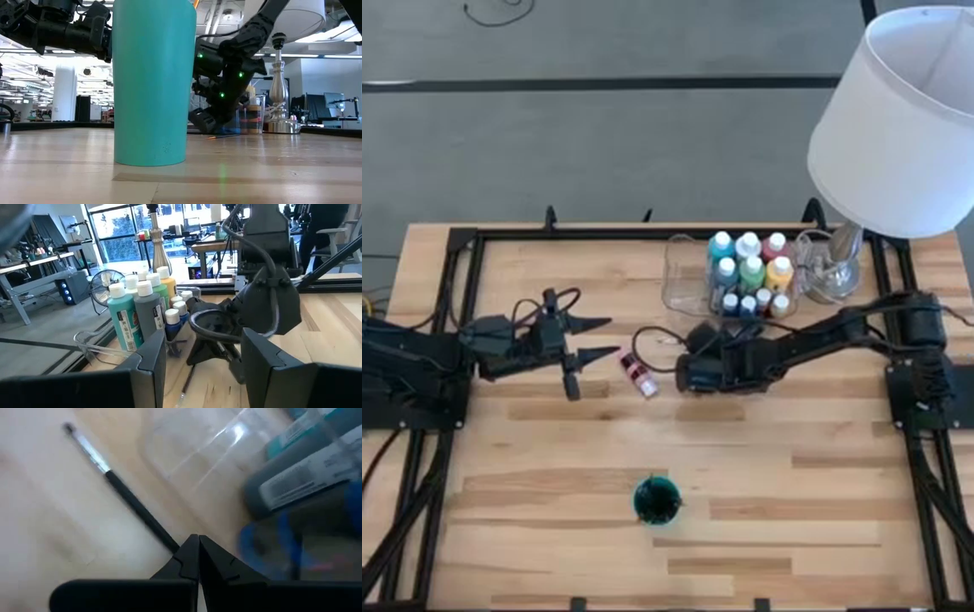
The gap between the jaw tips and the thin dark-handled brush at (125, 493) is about 50 millimeters.
